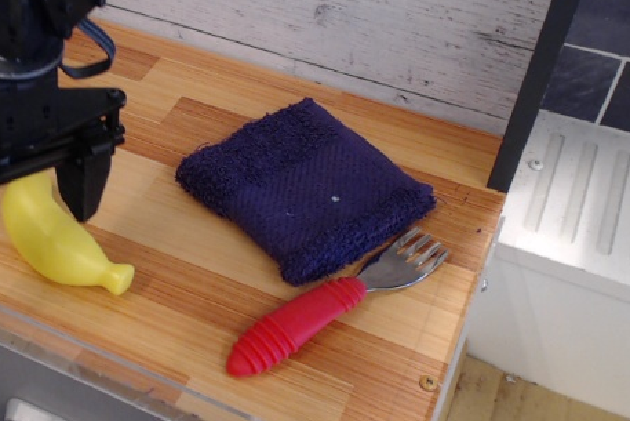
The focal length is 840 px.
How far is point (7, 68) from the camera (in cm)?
31.8
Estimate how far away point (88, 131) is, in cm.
38.1
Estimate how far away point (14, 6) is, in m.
0.30
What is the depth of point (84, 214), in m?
0.41
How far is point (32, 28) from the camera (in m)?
0.31
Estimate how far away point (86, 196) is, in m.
0.40
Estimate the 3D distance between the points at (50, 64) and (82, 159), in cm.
7.0
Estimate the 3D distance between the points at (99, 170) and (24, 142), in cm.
4.7
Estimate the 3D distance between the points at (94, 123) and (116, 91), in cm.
1.8
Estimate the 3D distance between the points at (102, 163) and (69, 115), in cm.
3.1
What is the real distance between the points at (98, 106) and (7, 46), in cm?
6.7
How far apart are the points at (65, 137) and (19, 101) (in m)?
0.05
